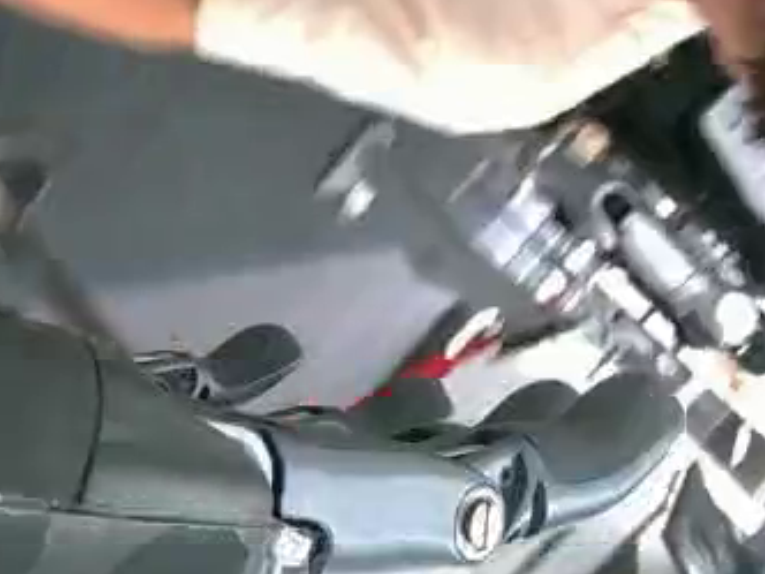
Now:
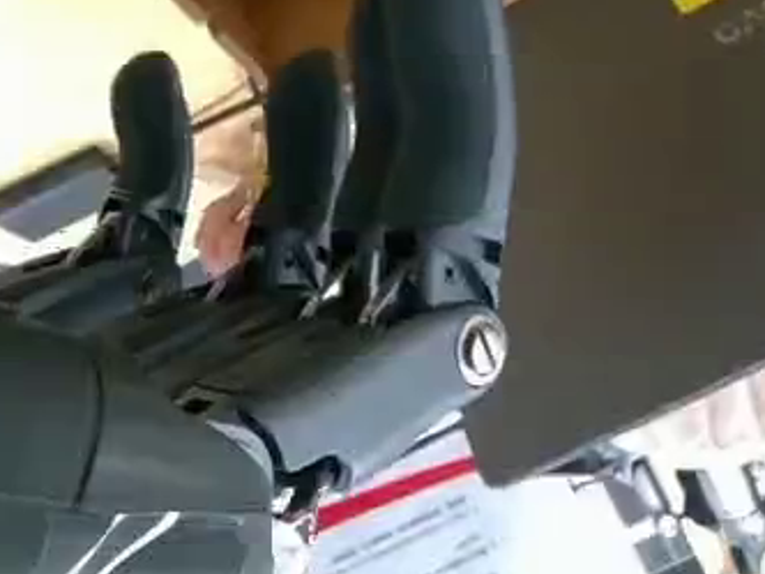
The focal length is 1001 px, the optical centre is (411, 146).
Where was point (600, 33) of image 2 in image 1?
out of view
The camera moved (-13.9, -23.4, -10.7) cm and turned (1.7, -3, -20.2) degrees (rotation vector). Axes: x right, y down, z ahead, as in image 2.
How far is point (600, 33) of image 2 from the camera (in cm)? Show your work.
Match in image 1: out of view, so can't triangulate
Depth ≈ 41.3 cm
